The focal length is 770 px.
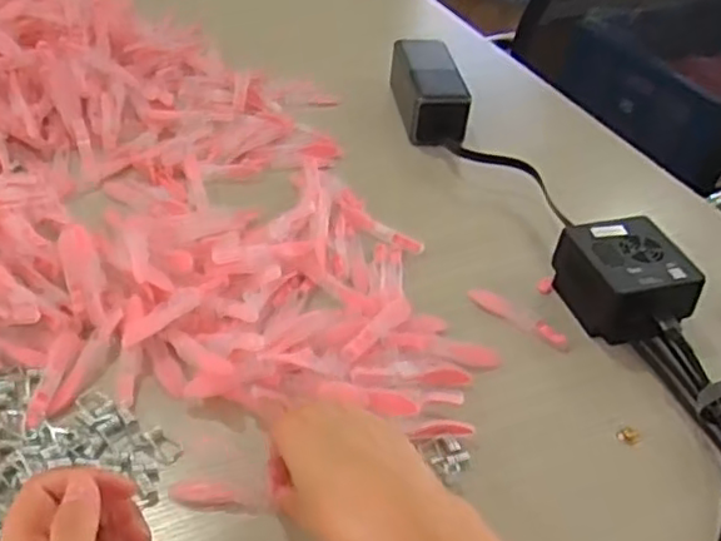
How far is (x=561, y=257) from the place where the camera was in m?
0.550

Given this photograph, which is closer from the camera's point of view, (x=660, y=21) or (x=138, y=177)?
(x=138, y=177)

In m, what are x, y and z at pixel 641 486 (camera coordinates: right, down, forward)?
(0.161, 0.124, 0.439)

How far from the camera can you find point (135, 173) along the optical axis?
2.066 ft

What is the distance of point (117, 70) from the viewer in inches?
27.68

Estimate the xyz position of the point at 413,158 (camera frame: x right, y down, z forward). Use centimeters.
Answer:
(4.8, -10.2, 69.5)

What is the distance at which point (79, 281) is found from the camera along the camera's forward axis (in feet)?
1.664

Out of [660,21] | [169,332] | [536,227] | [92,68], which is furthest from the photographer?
[660,21]

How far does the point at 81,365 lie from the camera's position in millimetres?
468

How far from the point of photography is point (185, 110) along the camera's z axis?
0.689m

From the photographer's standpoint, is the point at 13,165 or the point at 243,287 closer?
the point at 243,287

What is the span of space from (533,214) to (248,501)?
1.080 feet

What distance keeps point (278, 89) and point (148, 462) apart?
0.436 metres

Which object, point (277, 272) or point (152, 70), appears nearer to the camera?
point (277, 272)

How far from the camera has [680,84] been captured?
160.7cm

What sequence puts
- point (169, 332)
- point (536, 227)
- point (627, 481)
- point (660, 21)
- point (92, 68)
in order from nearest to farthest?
point (627, 481), point (169, 332), point (536, 227), point (92, 68), point (660, 21)

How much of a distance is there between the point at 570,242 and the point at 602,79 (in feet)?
4.829

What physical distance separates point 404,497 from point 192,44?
0.597 metres

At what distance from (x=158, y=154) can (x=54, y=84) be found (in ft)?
0.403

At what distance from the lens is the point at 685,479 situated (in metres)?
0.442

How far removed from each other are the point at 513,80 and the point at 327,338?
18.47 inches

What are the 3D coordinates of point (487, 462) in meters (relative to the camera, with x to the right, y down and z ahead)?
(0.074, 0.111, 0.444)

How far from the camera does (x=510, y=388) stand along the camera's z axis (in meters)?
0.488
